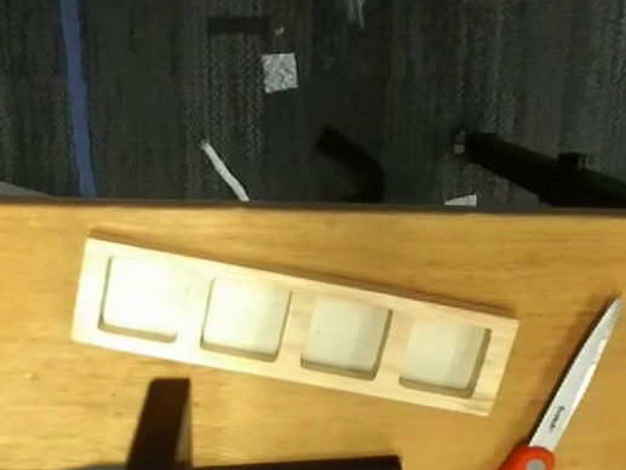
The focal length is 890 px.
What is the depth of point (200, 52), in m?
1.299
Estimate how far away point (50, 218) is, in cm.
43.3
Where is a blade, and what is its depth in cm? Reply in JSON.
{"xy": [581, 370], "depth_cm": 45.3}
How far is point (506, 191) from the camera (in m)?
1.370
